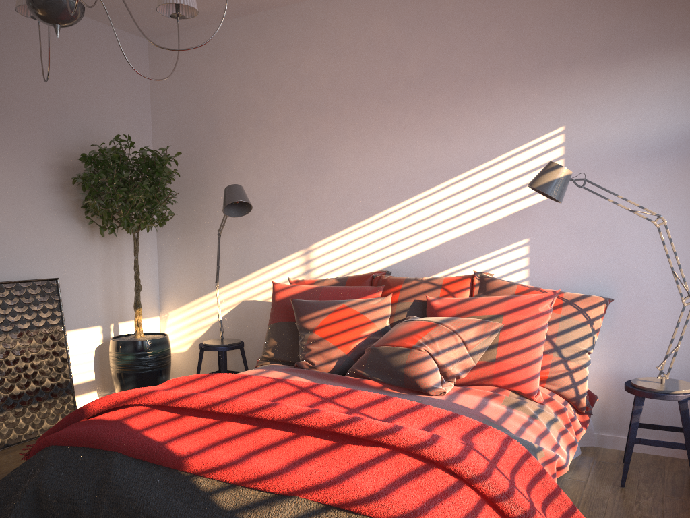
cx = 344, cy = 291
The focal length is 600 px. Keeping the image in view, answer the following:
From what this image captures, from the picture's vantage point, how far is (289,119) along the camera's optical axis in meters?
4.34

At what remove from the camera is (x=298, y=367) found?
10.8ft

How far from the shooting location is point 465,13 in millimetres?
3666

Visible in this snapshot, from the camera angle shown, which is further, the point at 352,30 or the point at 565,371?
the point at 352,30

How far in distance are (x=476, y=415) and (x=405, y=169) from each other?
197 centimetres

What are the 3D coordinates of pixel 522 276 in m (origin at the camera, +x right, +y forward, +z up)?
(1.08, 3.64, 0.09)

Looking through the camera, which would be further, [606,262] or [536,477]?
[606,262]

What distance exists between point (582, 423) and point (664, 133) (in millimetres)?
1618

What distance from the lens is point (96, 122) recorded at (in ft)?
14.8

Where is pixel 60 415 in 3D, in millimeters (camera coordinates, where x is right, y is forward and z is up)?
(-1907, 3996, -825)

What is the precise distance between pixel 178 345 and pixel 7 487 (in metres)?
2.75

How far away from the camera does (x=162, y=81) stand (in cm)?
489

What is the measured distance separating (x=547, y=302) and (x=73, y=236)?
131 inches

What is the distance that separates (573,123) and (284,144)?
6.56 feet

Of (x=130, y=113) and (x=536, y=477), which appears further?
(x=130, y=113)

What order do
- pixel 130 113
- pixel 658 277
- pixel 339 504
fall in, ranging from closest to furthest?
pixel 339 504 → pixel 658 277 → pixel 130 113

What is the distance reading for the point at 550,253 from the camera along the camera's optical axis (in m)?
3.55

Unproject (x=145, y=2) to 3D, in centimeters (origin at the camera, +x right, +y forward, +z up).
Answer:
(-139, 416, 202)

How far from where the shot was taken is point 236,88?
4540 mm

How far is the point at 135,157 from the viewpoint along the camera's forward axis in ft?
14.7

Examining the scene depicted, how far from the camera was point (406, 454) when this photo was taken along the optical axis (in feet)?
6.24

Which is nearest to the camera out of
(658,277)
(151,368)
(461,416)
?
(461,416)

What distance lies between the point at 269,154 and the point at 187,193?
859mm
